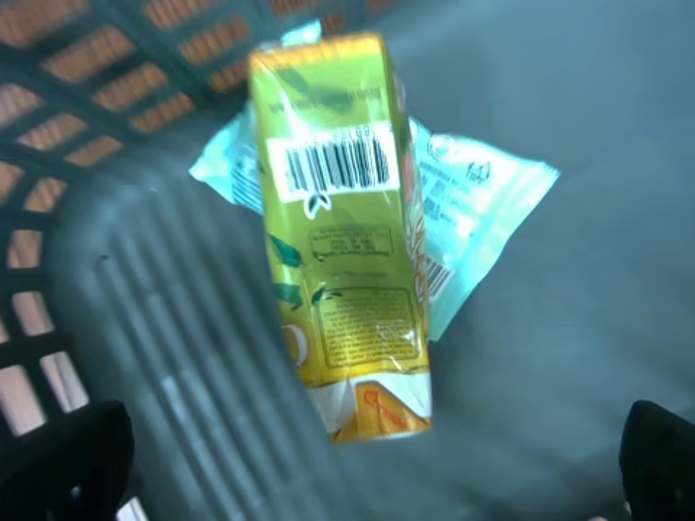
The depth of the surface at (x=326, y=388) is 16.6 cm.
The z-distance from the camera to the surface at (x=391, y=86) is 13.9 cm.
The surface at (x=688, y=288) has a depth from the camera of 20.1 cm.
